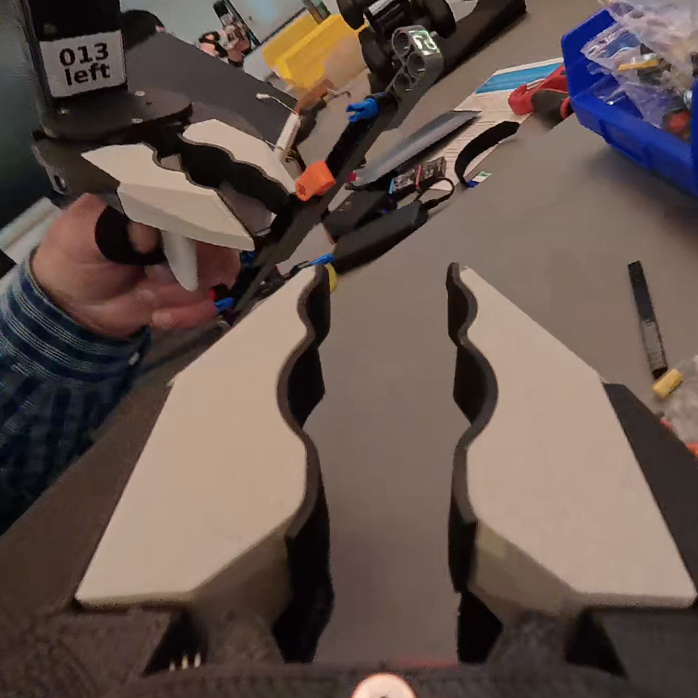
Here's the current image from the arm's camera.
Depth check: which is nearer the camera, point (26, 223) or point (580, 439)?

point (580, 439)

How much distance separates the camera from point (17, 252)? Give it in mm.

4598 mm

Taking depth into account, what's the distance between point (400, 387) and point (236, 2)? Give it in mm.

4971 mm

Between point (17, 252) and point (26, 223), how far is it? Give it in mm.

332 mm

What is the depth value of point (236, 2)? Give it in mm.

4433 mm

Tell me which of point (621, 33) and point (408, 139) is more distant from the lens.

point (408, 139)

